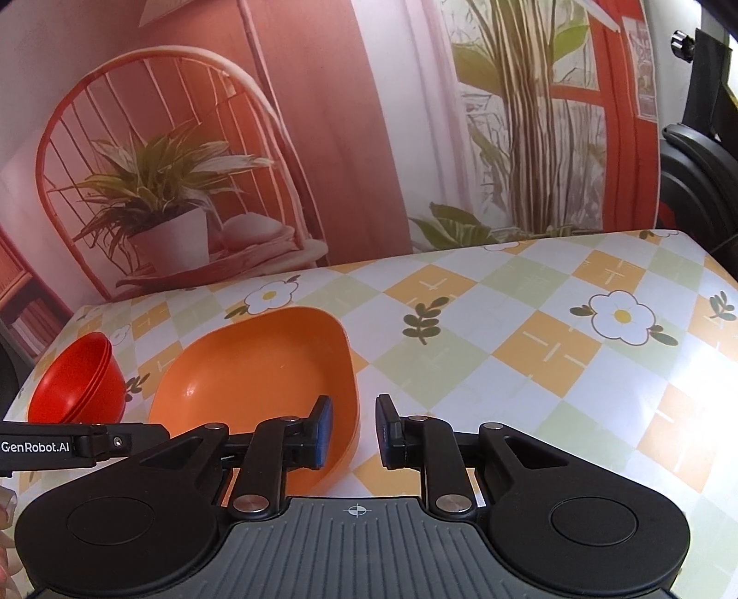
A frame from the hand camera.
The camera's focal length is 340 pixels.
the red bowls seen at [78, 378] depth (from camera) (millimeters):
268
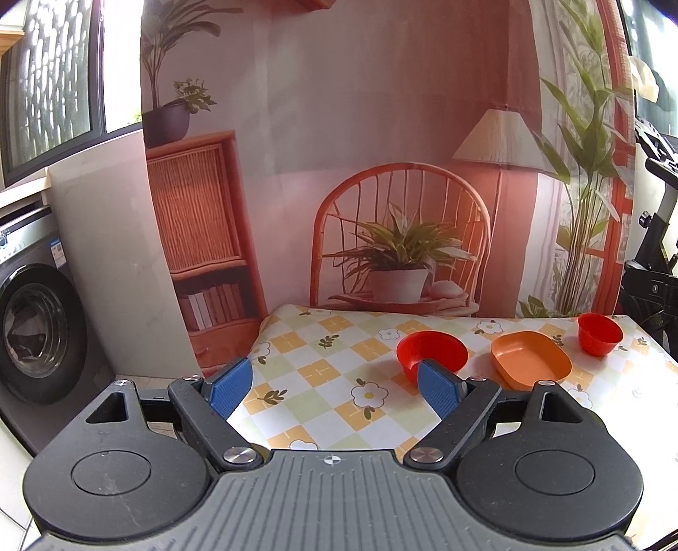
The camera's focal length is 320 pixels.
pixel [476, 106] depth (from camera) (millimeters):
522
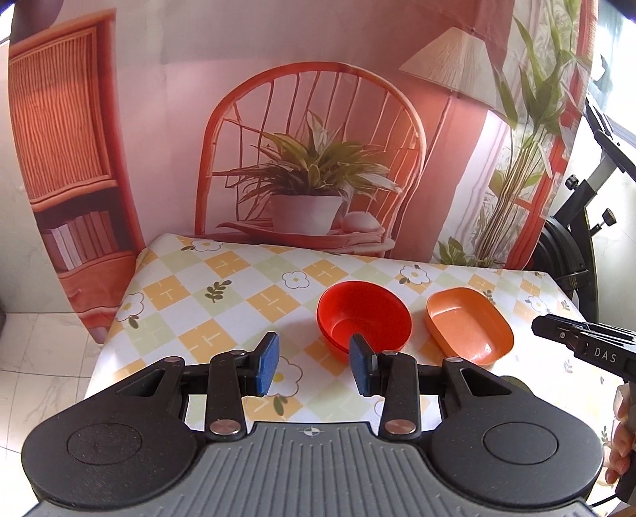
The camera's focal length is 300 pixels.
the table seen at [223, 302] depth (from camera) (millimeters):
406
